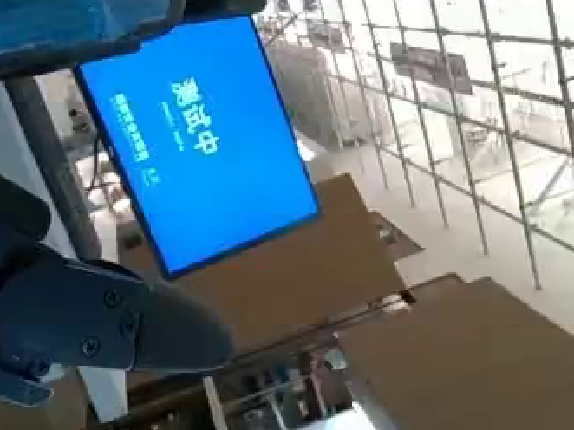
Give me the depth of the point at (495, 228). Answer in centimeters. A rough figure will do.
459 centimeters

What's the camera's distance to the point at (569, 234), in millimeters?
4047 millimeters

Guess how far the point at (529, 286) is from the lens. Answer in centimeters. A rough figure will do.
403 centimeters

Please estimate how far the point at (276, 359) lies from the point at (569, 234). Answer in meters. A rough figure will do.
1.82 meters

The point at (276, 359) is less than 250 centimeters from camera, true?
no

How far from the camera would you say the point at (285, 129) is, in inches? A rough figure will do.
51 inches

